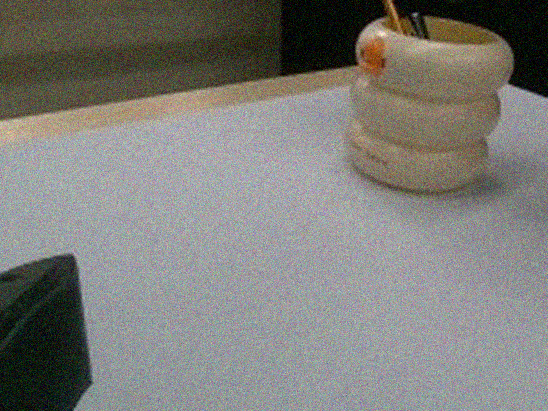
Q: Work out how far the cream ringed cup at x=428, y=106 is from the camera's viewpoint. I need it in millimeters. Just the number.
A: 353
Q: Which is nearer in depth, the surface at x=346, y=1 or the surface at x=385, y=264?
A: surface at x=385, y=264
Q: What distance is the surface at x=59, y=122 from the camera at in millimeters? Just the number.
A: 499
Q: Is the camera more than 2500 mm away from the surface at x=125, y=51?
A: no
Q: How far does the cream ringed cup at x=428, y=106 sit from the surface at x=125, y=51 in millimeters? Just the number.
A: 1429
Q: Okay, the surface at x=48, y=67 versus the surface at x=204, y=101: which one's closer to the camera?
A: surface at x=204, y=101
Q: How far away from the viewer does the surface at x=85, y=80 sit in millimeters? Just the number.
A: 1602
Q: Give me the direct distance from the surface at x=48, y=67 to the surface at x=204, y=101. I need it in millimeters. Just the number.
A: 1111
